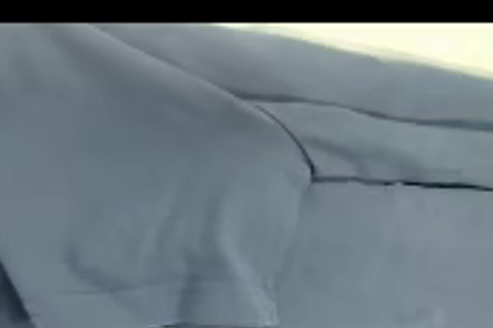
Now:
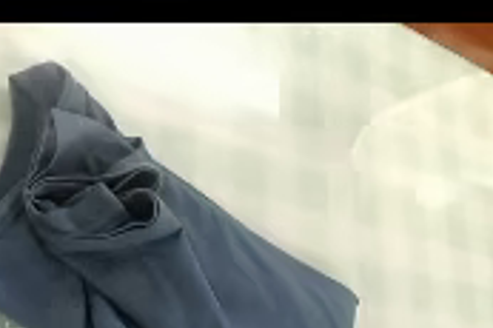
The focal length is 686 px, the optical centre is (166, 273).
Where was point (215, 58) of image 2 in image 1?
out of view
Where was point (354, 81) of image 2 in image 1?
out of view
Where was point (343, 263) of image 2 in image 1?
out of view
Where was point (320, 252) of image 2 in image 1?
out of view
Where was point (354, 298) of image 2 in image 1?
out of view
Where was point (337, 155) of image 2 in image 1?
out of view
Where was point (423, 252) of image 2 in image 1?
out of view
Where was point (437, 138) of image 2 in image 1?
out of view
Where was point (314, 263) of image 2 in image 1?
out of view
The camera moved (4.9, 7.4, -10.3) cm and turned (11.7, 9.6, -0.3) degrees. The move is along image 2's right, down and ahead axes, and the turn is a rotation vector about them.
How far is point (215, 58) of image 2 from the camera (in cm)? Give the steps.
Same point in image 1: out of view, so can't triangulate
Depth by eye ~ 58.0 cm
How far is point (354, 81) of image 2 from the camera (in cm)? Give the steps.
Same point in image 1: out of view, so can't triangulate
Depth by eye ~ 69.1 cm
